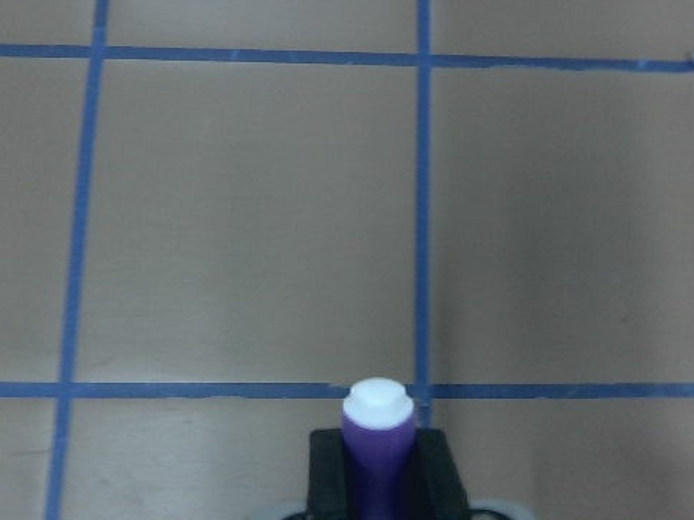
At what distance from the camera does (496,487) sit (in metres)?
0.462

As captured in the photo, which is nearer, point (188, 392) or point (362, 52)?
point (188, 392)

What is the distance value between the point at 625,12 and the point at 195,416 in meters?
0.439

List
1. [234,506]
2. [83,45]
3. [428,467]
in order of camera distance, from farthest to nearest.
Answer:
[83,45] > [234,506] > [428,467]

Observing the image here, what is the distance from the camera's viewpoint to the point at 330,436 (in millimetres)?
151

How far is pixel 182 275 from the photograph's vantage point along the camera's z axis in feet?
1.520

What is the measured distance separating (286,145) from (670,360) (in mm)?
312

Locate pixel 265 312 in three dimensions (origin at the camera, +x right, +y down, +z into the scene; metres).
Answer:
(-0.057, 0.036, 0.465)

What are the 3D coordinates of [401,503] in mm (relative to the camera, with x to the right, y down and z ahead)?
(10, 45, 126)

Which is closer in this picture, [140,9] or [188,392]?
[188,392]

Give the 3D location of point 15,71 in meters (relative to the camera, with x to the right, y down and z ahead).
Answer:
(-0.240, -0.137, 0.472)

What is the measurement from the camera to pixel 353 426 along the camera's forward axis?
0.474 ft

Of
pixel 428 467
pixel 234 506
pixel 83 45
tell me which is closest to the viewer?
pixel 428 467

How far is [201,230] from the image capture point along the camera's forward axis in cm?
46.8

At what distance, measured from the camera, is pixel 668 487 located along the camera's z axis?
1.547 ft

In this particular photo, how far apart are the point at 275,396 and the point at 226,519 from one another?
84mm

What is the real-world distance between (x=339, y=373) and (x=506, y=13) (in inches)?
11.75

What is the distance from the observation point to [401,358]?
46.8 centimetres

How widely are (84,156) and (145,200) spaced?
5.4 cm

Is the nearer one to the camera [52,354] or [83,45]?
[52,354]

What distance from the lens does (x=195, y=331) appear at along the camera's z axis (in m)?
0.459

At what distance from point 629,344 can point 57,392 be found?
396mm

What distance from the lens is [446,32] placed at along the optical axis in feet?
1.649
